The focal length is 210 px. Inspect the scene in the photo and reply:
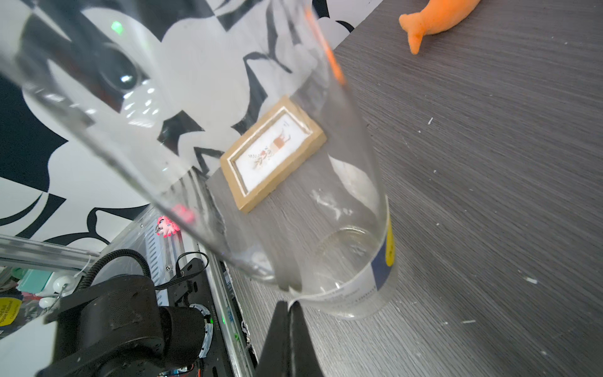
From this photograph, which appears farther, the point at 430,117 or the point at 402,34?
the point at 402,34

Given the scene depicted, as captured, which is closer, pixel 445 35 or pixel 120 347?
pixel 120 347

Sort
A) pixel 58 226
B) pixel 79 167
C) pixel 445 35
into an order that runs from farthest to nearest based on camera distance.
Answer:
1. pixel 58 226
2. pixel 79 167
3. pixel 445 35

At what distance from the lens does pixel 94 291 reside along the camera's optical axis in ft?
0.639

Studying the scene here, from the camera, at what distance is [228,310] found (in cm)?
28.5

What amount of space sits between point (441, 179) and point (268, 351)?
0.792ft

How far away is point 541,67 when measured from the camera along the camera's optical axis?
228 mm

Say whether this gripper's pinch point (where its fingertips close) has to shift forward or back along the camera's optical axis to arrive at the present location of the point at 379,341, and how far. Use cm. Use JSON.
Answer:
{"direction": "forward", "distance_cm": 10.2}

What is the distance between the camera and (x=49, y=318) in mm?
178

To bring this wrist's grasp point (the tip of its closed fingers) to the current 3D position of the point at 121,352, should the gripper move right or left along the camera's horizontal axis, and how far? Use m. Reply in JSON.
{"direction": "left", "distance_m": 0.142}

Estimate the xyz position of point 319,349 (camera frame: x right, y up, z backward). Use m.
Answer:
(0.030, -0.152, -0.216)

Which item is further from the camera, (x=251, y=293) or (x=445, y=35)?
(x=445, y=35)

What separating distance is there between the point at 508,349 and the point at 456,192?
12.4 centimetres

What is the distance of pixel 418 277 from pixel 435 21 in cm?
29.8

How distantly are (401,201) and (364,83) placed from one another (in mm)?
197

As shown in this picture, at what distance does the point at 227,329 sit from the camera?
271mm

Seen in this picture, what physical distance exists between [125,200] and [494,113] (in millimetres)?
622

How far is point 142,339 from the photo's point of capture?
183mm

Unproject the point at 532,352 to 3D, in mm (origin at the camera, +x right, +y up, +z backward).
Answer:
(177, -110, -154)

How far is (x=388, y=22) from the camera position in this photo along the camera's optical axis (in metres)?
0.371

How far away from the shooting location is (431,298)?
0.629ft

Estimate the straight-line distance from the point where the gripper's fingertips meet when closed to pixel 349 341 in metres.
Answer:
0.154

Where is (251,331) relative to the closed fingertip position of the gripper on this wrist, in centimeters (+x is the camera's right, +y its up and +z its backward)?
(-4.8, -11.0, -16.2)

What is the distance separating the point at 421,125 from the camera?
0.263 metres

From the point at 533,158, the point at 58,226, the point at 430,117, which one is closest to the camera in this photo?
the point at 533,158

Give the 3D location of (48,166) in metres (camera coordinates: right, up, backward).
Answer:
(-0.406, 0.037, -0.353)

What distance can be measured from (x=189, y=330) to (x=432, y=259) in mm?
279
